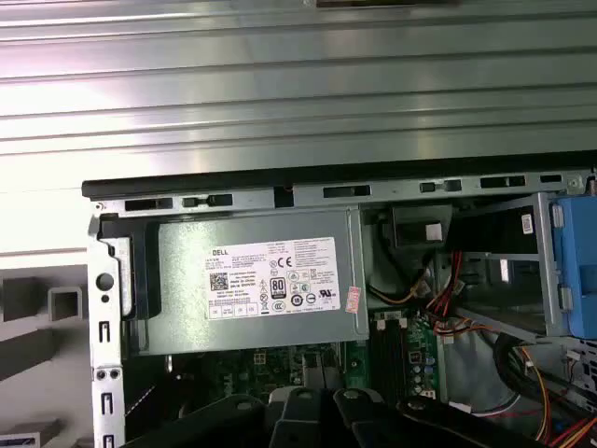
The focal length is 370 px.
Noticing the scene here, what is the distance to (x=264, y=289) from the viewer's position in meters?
0.22

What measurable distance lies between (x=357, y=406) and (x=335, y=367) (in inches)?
1.61

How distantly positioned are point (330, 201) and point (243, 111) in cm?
21.7

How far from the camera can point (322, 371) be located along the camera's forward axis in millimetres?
142

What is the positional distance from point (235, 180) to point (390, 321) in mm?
223

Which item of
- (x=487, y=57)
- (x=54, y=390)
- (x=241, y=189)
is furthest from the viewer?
(x=487, y=57)

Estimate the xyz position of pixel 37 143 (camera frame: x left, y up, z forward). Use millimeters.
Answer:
(270, 89, 377)

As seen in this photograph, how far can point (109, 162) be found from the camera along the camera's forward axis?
37.8cm

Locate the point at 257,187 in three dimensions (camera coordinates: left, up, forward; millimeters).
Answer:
(23, 24, 209)

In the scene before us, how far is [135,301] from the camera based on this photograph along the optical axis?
0.20m

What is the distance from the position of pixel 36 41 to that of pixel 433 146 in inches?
16.92

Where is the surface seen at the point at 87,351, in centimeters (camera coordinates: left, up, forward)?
(20.9, -12.1, 36.2)

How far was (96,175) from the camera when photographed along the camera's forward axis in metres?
0.38

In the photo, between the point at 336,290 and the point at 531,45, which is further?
the point at 531,45

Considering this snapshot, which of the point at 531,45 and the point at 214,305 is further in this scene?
the point at 531,45

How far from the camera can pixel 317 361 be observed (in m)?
0.15

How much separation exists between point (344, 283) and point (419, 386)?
0.19m

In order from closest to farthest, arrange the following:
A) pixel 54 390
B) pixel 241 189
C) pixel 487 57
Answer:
pixel 241 189 → pixel 54 390 → pixel 487 57

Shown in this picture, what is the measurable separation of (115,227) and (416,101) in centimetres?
32.1

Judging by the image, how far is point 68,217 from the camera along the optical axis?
374mm

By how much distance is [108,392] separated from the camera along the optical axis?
0.642 feet

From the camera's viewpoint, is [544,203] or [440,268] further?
[440,268]

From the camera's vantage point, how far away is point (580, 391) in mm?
347
